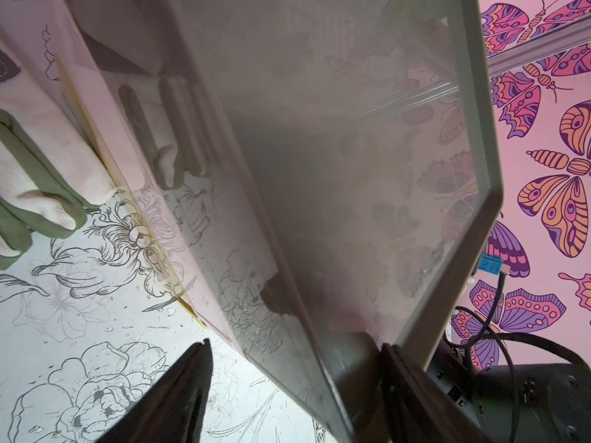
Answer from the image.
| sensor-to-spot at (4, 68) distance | 169 mm. |
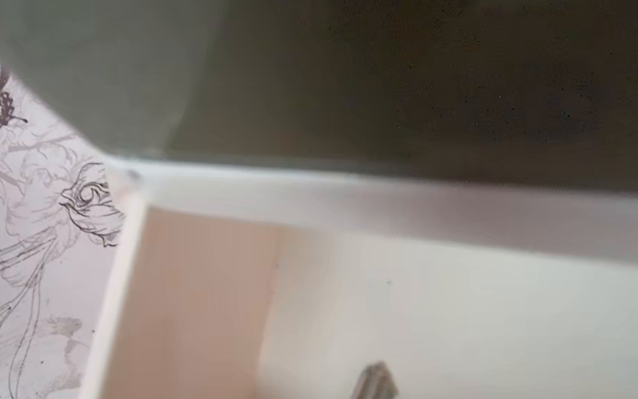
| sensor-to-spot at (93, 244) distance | 220 mm. |
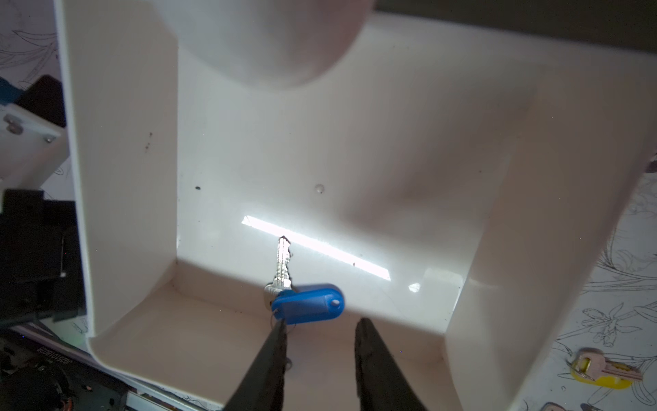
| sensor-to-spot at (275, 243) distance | 174 mm. |
